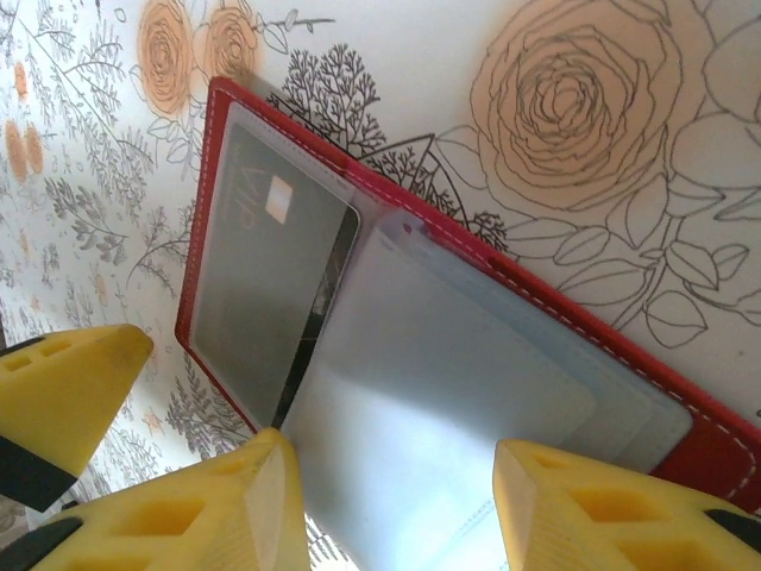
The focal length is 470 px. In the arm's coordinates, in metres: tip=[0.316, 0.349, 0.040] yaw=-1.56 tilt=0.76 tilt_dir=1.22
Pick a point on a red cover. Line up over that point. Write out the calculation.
Red cover: pixel (715, 460)
Where the gripper would land: (418, 443)
Error right in the picture: about 0.051 m
Error up in the picture: about 0.009 m (measured in the arm's xy plane; from this camera angle, the point appears below the landing spot)
Picture right, in the arm's axes = (cos(yaw), sin(yaw)) = (cos(-1.56), sin(-1.56)) = (0.011, -1.000)
Picture up, in the arm's axes = (-sin(yaw), cos(yaw)) = (1.000, 0.011)
Move = error right * picture right + error up * picture up = 0.051 * (0.011, -1.000) + 0.009 * (1.000, 0.011) = (0.010, -0.051) m
Target = tip + move = (0.316, 0.349) + (0.010, -0.051) = (0.326, 0.298) m
Length of the move = sqrt(0.010^2 + (-0.051)^2) = 0.052 m
Lined up already (within 0.02 m)? 0.052 >= 0.02, so no
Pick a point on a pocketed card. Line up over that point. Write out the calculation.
Pocketed card: pixel (281, 234)
Where the gripper would land: (418, 443)
Error right in the picture: about -0.048 m
Error up in the picture: about 0.043 m
Picture right, in the arm's axes = (cos(yaw), sin(yaw)) = (cos(-1.56), sin(-1.56)) = (0.011, -1.000)
Picture up, in the arm's axes = (-sin(yaw), cos(yaw)) = (1.000, 0.011)
Move = error right * picture right + error up * picture up = -0.048 * (0.011, -1.000) + 0.043 * (1.000, 0.011) = (0.042, 0.048) m
Target = tip + move = (0.316, 0.349) + (0.042, 0.048) = (0.358, 0.397) m
Length of the move = sqrt(0.042^2 + 0.048^2) = 0.064 m
Lined up already (within 0.02 m)? 0.064 >= 0.02, so no
